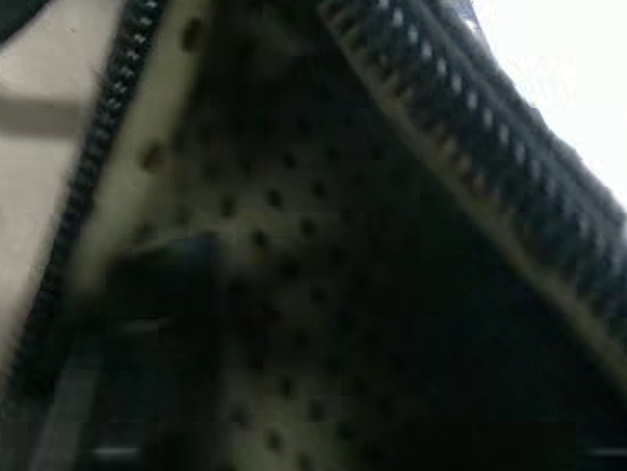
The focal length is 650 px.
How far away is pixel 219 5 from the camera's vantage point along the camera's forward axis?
7.1 cm

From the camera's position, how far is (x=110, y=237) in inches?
3.24

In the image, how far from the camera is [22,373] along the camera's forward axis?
83 mm

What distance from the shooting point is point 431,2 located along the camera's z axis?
0.06 metres

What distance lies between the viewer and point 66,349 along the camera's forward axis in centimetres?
7.7

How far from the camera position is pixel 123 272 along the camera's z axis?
0.270 feet

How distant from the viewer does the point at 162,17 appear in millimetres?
74

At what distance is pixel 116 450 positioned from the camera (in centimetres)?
6.1

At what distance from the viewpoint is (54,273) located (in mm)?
82

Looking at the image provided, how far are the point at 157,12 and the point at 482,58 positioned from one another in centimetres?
3.8

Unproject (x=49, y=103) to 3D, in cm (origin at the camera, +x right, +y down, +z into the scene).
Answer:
(-4.0, -2.0, 9.3)

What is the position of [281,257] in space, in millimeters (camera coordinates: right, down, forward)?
(-4, 3, 83)

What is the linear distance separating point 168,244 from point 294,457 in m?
0.03

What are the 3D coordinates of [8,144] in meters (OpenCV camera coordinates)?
(-0.045, -0.013, 0.090)

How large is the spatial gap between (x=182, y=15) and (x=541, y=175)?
4.3 centimetres
